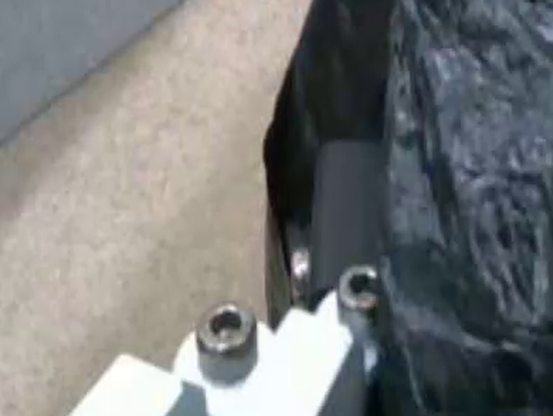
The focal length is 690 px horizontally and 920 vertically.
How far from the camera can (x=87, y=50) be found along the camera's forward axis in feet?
2.01

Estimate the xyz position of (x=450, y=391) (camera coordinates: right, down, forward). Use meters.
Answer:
(0.023, 0.018, 0.091)

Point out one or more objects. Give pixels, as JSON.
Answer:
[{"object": "trash bin", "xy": [487, 44]}]

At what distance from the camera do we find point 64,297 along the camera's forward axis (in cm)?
54.0

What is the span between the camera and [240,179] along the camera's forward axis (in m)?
0.58

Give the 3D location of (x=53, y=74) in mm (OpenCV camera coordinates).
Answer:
(-185, -85, 600)

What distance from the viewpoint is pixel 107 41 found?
623mm

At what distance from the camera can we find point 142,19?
0.64 meters

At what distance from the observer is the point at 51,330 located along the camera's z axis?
1.734 feet

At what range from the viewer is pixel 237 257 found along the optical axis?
0.54 m

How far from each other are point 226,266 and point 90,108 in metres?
0.17

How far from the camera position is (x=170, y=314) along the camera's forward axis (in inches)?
20.78
